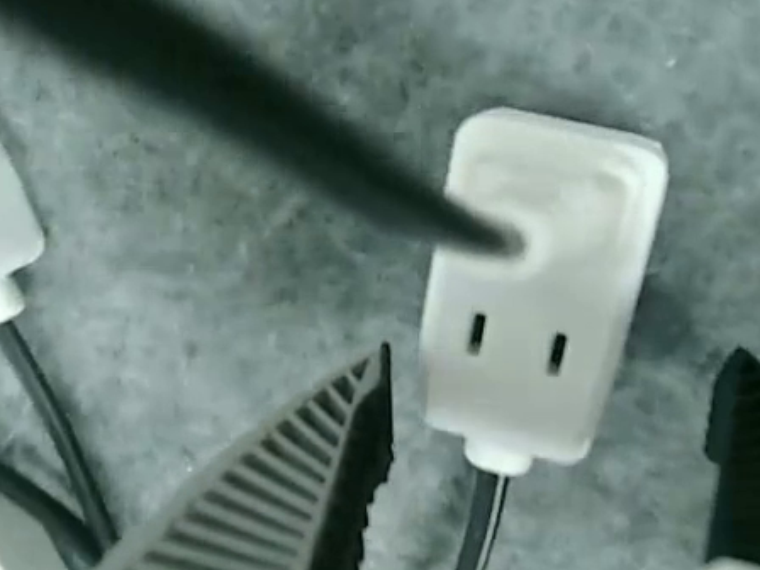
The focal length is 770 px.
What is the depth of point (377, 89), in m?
0.12
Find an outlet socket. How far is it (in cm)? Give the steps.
Pixel: (543, 284)
Edge pixels: (499, 471), (569, 122)
Size in the image = √((569 − 499)² + (471 − 122)²) = 356 px
True size ≈ 5.4 cm
Depth = focal length × true size / size in the image = 770 × 5.4 / 356 = 11.7 cm
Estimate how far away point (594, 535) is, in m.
0.13
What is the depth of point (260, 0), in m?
0.11
